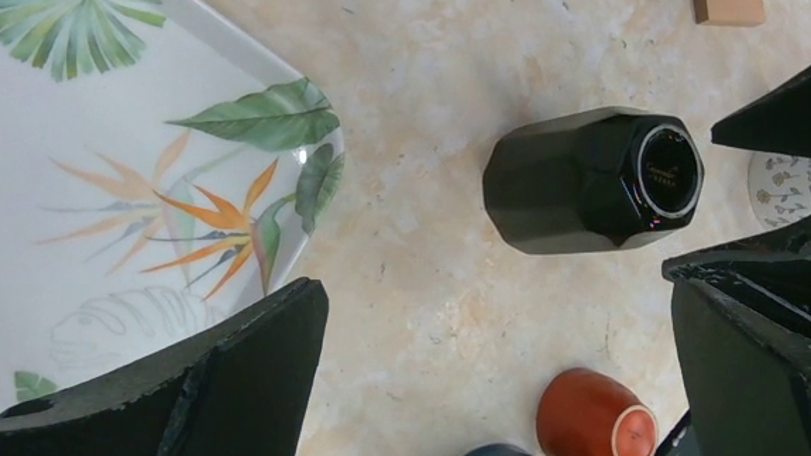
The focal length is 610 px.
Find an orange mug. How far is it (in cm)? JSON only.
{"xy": [597, 427], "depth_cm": 35.7}
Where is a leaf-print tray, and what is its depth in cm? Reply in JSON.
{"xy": [119, 153], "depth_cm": 27.0}
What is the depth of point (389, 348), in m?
0.339
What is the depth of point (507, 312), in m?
0.381
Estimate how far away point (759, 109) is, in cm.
30.7
